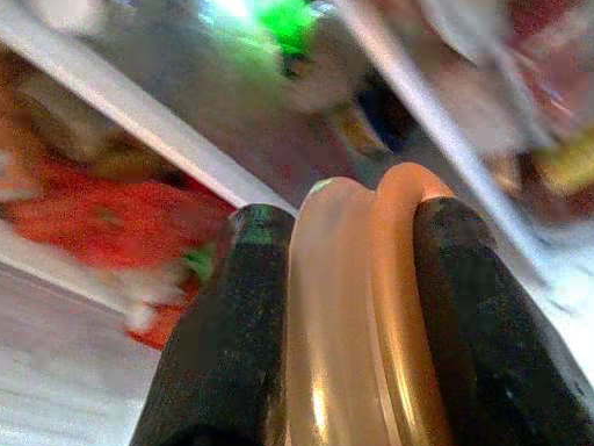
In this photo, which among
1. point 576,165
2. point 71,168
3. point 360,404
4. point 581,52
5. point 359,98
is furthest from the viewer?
point 359,98

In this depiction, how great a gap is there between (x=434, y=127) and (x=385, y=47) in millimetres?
61

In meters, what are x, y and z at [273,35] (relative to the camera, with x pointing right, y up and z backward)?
(-0.026, 0.208, -0.517)

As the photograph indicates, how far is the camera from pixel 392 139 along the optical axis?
1.931 ft

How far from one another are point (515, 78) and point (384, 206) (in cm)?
22.2

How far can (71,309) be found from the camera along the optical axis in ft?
1.643

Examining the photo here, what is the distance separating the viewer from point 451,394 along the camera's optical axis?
0.209ft

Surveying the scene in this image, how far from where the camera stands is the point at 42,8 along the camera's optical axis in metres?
0.249

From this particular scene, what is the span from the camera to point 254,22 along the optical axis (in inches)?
20.52

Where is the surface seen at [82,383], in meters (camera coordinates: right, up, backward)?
(-0.298, -0.224, -0.680)

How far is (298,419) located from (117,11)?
276 mm

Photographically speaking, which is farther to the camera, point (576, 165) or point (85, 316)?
point (85, 316)

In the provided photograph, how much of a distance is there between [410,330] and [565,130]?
284 mm

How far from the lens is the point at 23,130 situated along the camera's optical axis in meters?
0.405

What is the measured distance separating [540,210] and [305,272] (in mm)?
364

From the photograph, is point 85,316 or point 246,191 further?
point 85,316

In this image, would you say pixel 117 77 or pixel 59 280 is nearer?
pixel 117 77

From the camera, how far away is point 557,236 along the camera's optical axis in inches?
15.59

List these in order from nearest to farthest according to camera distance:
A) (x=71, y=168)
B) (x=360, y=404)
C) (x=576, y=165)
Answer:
(x=360, y=404) → (x=576, y=165) → (x=71, y=168)

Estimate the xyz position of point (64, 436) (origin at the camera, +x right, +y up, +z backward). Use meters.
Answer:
(-0.311, -0.284, -0.656)

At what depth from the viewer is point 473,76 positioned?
262 mm

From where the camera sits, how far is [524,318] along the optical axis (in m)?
0.061

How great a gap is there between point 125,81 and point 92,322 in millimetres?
313
